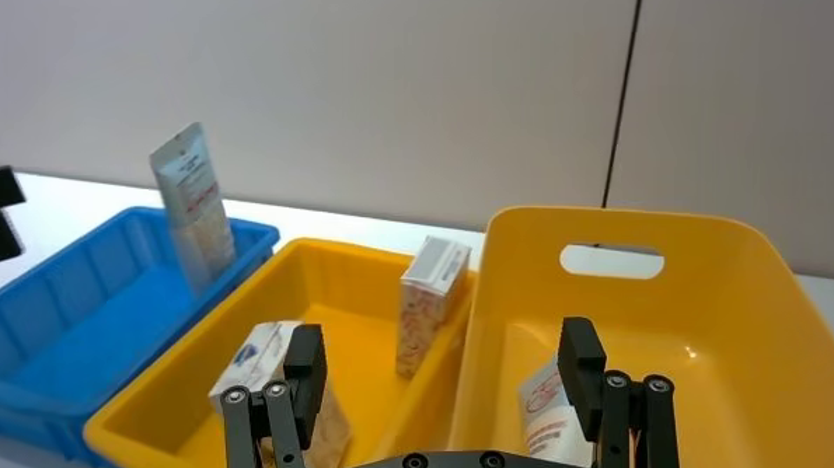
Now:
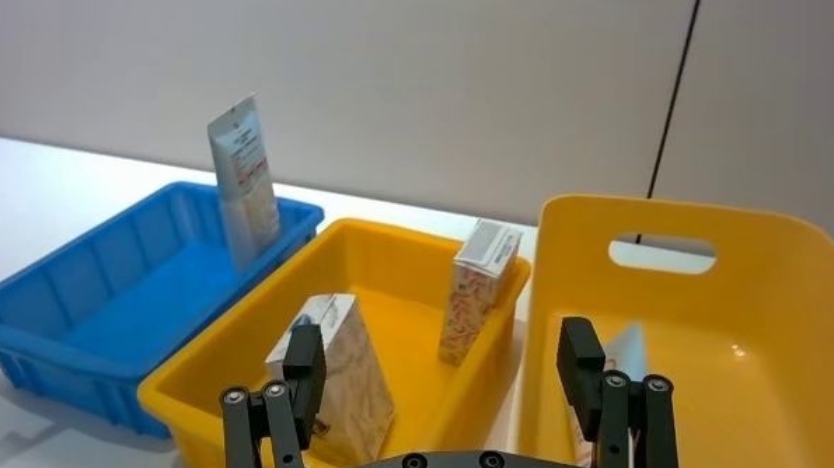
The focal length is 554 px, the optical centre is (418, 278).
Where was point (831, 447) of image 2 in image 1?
[773, 446]
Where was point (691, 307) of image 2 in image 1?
[643, 311]
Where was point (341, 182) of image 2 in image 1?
[302, 197]
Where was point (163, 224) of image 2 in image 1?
[120, 251]
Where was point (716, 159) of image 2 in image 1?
[665, 162]
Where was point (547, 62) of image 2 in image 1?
[495, 73]
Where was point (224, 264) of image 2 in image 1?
[184, 287]
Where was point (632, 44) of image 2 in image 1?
[577, 53]
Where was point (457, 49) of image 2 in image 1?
[407, 63]
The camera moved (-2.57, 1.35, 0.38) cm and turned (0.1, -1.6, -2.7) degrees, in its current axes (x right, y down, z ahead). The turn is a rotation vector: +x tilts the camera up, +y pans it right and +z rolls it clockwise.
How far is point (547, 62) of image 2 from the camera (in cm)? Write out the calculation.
Match in image 1: (495, 73)
Lens distortion: small
With the camera's turn undone = (495, 73) rotated by (-0.1, 1.6, 2.7) degrees = (520, 77)
Parallax in x = 520 - 547 = -27 px
Pixels from centre = 520 - 418 = 102 px
Depth = (focal length × move right - pixels from centre × move ahead) / parallax = (554 × (-2.57) - 102 × 0.38) / (-27) = (-1423.78 - 38.76) / (-27) = -1462.54 / (-27) = 54.2 cm
